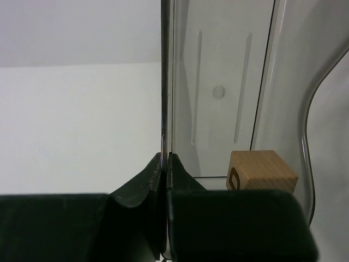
[request] Are the camera and point column 112, row 12 separated by more than 30 cm?
[reply] Yes
[request] Determine whether point column 142, row 142 is located at a distance greater than 180 cm from the camera.
[reply] No
[request] farther from camera: point column 37, row 169 or point column 217, row 250?
[reply] Point column 37, row 169
[request] i need the depth for point column 30, row 179
Answer in cm.
[reply] 65.6 cm
